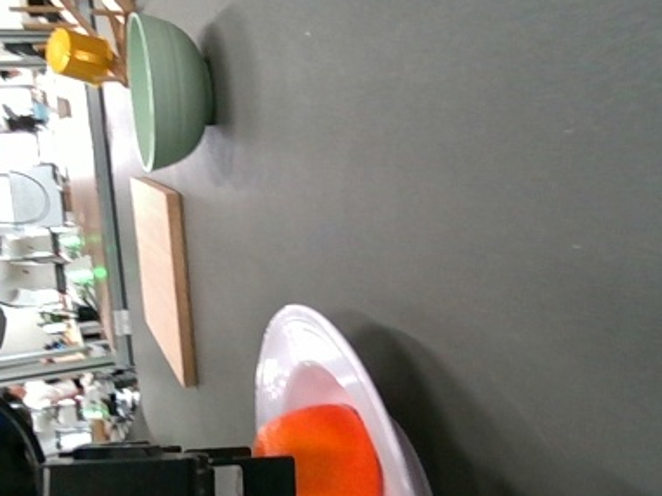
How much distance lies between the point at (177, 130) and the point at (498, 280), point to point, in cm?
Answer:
38.4 centimetres.
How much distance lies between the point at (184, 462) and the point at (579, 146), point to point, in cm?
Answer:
19.5 centimetres.
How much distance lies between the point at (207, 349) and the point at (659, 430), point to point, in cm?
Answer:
57.7 centimetres.
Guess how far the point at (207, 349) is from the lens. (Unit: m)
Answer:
0.707 metres.
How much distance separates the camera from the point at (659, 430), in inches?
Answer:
6.9 inches.
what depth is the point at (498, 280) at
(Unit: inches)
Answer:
9.3 inches.
